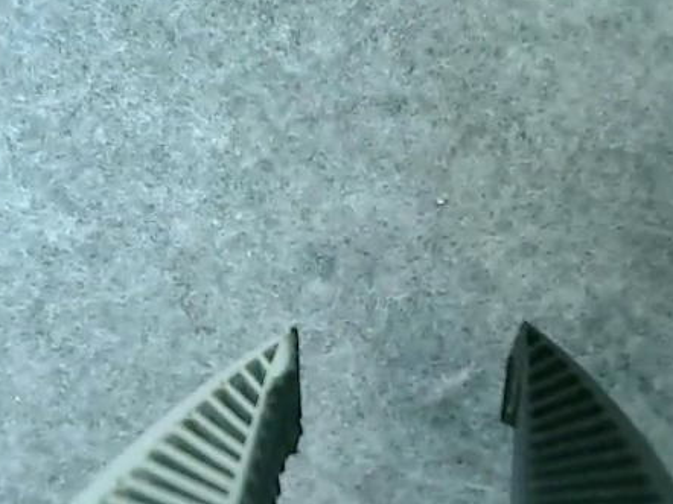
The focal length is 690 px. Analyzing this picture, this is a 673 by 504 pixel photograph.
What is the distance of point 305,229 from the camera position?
0.171 metres

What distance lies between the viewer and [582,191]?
170 mm

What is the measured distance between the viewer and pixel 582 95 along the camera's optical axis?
17.2 cm

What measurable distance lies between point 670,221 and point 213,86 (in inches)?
4.69

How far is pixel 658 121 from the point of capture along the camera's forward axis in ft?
0.560

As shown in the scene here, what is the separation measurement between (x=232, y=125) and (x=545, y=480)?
4.64 inches

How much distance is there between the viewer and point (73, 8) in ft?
0.586

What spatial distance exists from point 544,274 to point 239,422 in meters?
0.093

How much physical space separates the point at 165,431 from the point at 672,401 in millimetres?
125

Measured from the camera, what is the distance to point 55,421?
17.0cm

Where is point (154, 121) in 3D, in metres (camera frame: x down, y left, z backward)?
(-0.032, 0.045, -0.175)

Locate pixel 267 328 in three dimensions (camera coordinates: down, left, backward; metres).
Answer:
(0.019, 0.017, -0.170)

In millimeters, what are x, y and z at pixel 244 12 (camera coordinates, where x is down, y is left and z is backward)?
(-60, 23, -177)

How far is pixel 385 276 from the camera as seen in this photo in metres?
0.170

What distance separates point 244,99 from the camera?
0.574 ft

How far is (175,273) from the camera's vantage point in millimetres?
172

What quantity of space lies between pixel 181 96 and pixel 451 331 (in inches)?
3.50

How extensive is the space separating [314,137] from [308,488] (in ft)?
0.283
